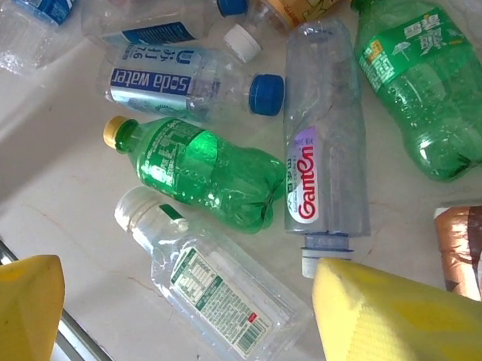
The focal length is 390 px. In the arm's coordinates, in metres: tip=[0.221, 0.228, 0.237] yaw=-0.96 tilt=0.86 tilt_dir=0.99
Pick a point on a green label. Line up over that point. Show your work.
Green label: at (403, 45)
Where the gripper would land: (308, 265)
Offset right in the image ≈ 0.078 m
Offset up in the image ≈ 0.132 m
Image right, in the arm's axes = (cos(yaw), sin(yaw)) = (cos(-0.96), sin(-0.96)) = (0.574, -0.819)
Image up, in the arm's axes = (-sin(yaw), cos(yaw)) = (0.819, 0.574)
Move = offset right × image right + offset up × image up = 0.078 × (0.574, -0.819) + 0.132 × (0.819, 0.574) = (0.153, 0.012) m
Goal = tip + move = (0.221, 0.228) + (0.153, 0.012) = (0.374, 0.240) m
Length of the move = √(0.153² + 0.012²) = 0.153 m
Lined up before the move (within 0.02 m)? 0.153 ≥ 0.02, so no
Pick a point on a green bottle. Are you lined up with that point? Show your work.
Green bottle: at (179, 159)
Where the gripper would land: (308, 265)
Offset right in the image ≈ -0.078 m
Offset up in the image ≈ 0.074 m
Image right, in the arm's axes = (cos(yaw), sin(yaw)) = (cos(-0.96), sin(-0.96)) = (0.574, -0.819)
Image up, in the arm's axes = (-sin(yaw), cos(yaw)) = (0.819, 0.574)
Move = offset right × image right + offset up × image up = -0.078 × (0.574, -0.819) + 0.074 × (0.819, 0.574) = (0.016, 0.106) m
Goal = tip + move = (0.221, 0.228) + (0.016, 0.106) = (0.237, 0.334) m
Length of the move = √(0.016² + 0.106²) = 0.107 m
Lined up (within 0.02 m)? 0.107 ≥ 0.02, so no
